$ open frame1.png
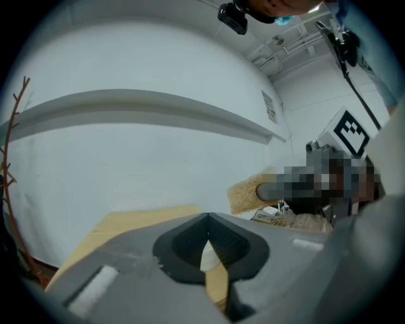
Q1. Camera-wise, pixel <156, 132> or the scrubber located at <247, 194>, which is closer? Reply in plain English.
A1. Pretty sure it's the scrubber located at <247, 194>.

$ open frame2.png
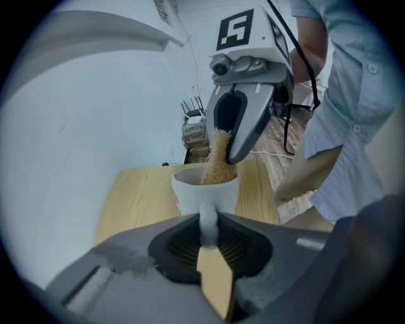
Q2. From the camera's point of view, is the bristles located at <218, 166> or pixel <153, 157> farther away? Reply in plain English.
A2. I think pixel <153, 157>.

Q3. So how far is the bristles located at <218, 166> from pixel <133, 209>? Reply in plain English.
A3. approx 30.3cm

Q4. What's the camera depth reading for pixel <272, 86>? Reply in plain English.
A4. 6.8cm or so.

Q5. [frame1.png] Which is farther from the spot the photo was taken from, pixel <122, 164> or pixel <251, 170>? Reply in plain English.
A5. Pixel <251, 170> is the more distant one.

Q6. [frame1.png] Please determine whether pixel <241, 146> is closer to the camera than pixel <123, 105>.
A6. no

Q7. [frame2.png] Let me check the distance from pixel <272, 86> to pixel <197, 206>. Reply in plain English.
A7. Estimated: 15.6cm.

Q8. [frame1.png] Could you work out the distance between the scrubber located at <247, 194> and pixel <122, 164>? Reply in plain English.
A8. Best guess: 68.9cm.

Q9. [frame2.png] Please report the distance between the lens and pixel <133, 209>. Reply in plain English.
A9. Pixel <133, 209> sits about 24.2cm away.

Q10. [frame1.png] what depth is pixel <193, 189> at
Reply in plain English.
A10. Somewhere near 72.7cm.

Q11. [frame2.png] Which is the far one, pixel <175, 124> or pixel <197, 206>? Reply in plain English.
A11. Pixel <175, 124>, it's more distant.

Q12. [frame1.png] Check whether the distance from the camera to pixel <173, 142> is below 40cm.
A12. no

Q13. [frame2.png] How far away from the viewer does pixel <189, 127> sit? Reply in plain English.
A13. 128.1cm from the camera.

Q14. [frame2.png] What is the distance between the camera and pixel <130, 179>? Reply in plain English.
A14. Maybe 33.3cm.

